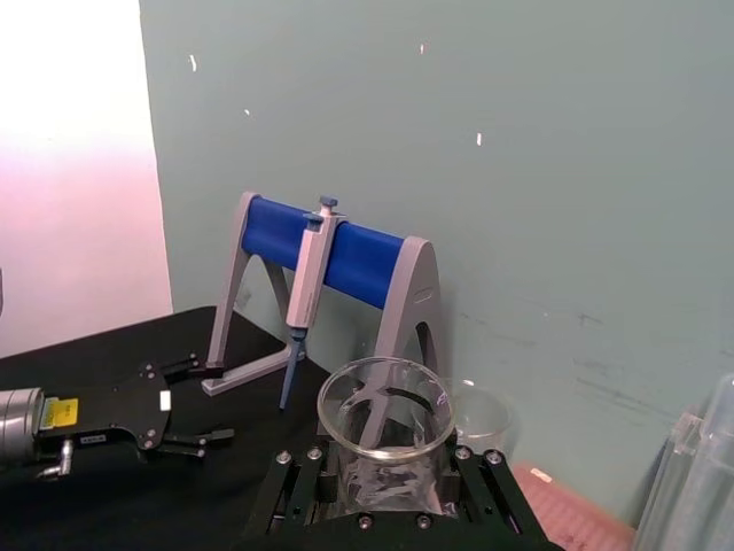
Let me know the depth of the point at (614, 431). Tell me briefly.
Roughly 0.398 m.
Estimate the distance from the camera to the point at (392, 132). Answer in a sentence.
The depth is 0.510 m.
How far into the scene is the point at (262, 467), counting from the camera? Tell me briefly.
0.499 m from the camera.
